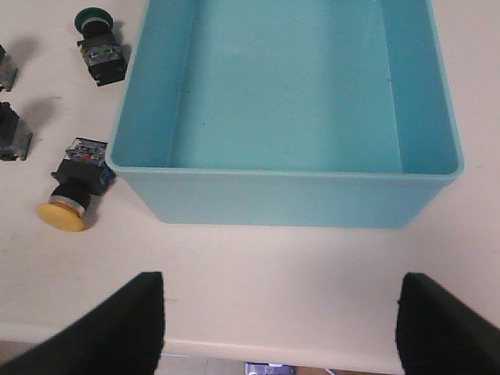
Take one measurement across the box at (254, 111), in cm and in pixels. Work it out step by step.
Real size ≈ 23.2 cm
Edge pixels: (120, 111), (451, 111)
Size in pixels = 451 - 120 = 331 px
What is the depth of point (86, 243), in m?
0.367
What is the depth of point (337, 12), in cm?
50.0
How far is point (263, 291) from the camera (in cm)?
35.3
